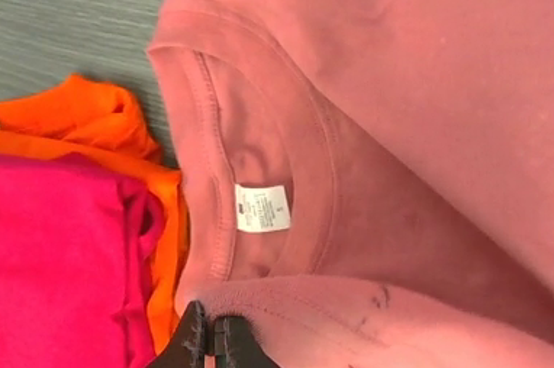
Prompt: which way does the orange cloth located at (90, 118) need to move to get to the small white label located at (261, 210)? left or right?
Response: Right.

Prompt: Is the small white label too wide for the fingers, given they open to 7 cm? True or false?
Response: False.

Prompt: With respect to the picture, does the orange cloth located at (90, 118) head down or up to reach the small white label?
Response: Down.

